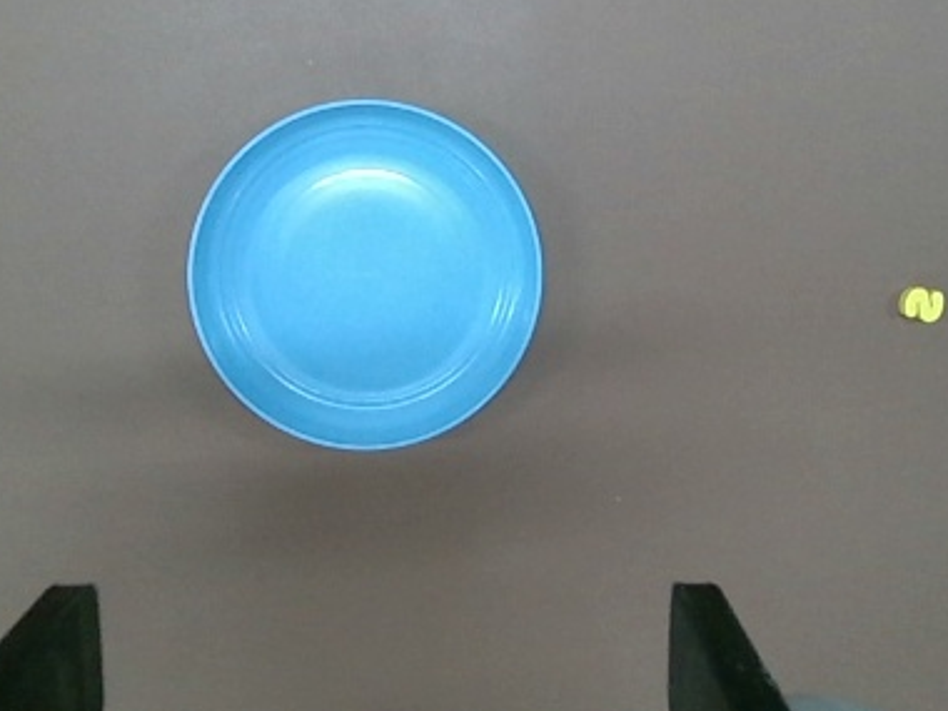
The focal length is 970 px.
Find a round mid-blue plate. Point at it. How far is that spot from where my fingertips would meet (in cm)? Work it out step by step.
Where the fingertips would meet: pixel (388, 606), depth ≈ 16.4 cm
Round mid-blue plate: pixel (367, 248), depth ≈ 55.7 cm
Ahead = object depth - fingertip depth = 55.7 - 16.4 = 39.3 cm
Right of the fingertips ≈ -3.7 cm
Down from the fingertips ≈ -5.8 cm
Total distance = sqrt(ahead^2 + right^2 + down^2) = sqrt(39.3^2 + (-3.7)^2 + (-5.8)^2) = 39.9 cm
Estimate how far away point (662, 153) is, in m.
0.571
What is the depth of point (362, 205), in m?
0.555
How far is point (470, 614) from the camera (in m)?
0.589
